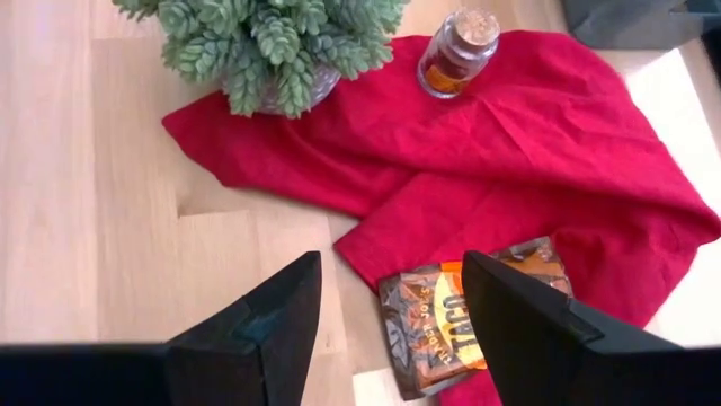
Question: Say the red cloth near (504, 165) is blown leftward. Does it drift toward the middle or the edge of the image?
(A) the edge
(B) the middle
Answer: (B) the middle

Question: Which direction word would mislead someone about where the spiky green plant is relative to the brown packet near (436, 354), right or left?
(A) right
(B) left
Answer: (A) right

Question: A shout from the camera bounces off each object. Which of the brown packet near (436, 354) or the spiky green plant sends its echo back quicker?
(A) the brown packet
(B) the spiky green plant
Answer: (B) the spiky green plant

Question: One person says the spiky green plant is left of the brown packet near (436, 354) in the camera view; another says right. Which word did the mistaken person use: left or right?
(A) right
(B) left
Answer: (A) right

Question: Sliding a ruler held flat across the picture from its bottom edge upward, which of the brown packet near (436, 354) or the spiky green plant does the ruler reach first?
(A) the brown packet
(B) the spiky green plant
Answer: (A) the brown packet

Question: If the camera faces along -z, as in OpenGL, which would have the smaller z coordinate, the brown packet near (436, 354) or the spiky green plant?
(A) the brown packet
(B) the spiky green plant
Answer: (A) the brown packet

